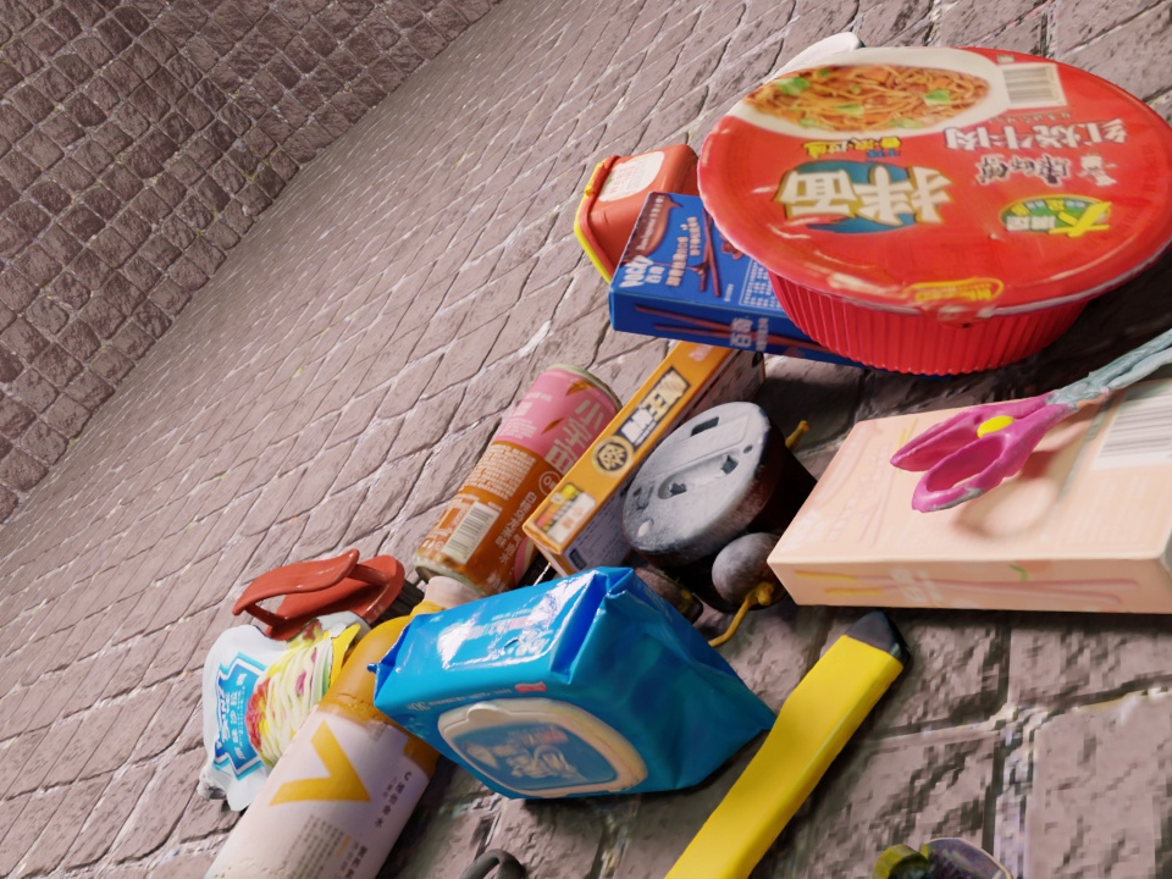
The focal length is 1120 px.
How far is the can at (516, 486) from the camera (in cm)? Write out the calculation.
Edge pixels: (594, 377), (456, 581)
Real span ≈ 14.2 cm
Apparent span = √((594 - 456)² + (581 - 377)²) = 246 px
Distance = focal length · real span / apparent span = 1120 · 14.2 / 246 = 64.7 cm
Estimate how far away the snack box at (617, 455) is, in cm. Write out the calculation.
Edge pixels: (748, 351), (558, 575)
Real span ≈ 14.6 cm
Apparent span = √((748 - 558)² + (575 - 351)²) = 294 px
Distance = focal length · real span / apparent span = 1120 · 14.6 / 294 = 55.6 cm
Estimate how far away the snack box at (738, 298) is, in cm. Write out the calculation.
Edge pixels: (612, 326), (864, 365)
Real span ≈ 11.9 cm
Apparent span = √((864 - 612)² + (365 - 326)²) = 255 px
Distance = focal length · real span / apparent span = 1120 · 11.9 / 255 = 52.3 cm
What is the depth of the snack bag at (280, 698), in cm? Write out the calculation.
Edge pixels: (336, 612), (209, 799)
Real span ≈ 13.2 cm
Apparent span = √((336 - 209)² + (799 - 612)²) = 226 px
Distance = focal length · real span / apparent span = 1120 · 13.2 / 226 = 65.4 cm
